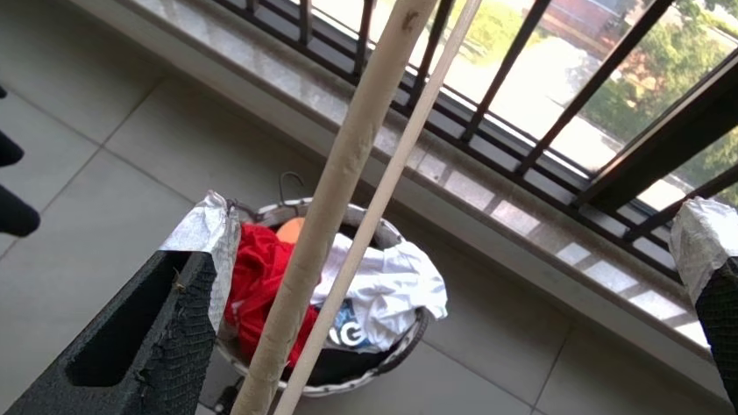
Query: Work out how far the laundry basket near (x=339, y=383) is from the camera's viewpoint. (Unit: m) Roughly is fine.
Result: It's roughly 0.95 meters from the lens.
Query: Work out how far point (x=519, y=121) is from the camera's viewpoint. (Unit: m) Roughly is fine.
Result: It's roughly 1.06 meters from the lens.
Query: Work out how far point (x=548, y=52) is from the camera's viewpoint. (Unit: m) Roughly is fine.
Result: It's roughly 0.87 meters from the lens.
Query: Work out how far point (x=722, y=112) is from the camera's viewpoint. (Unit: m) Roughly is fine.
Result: It's roughly 0.76 meters from the lens.
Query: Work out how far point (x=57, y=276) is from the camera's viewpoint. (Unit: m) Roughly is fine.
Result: It's roughly 1.30 meters from the lens.
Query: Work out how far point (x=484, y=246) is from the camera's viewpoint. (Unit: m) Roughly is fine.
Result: It's roughly 1.26 meters from the lens.
